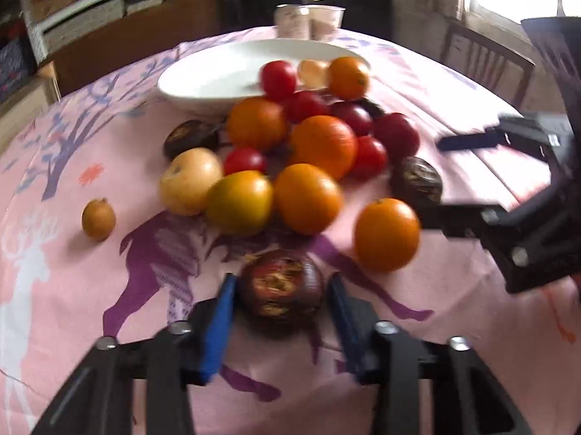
Rejecting the object shown higher in the frame, which of the dark purple fruit located at (282, 297) or the small brown fruit located at (98, 218) would be chosen? -> the dark purple fruit
From the camera's view, can you rule out the dark purple fruit located at (282, 297) being to the right of the small brown fruit located at (98, 218)? -> no
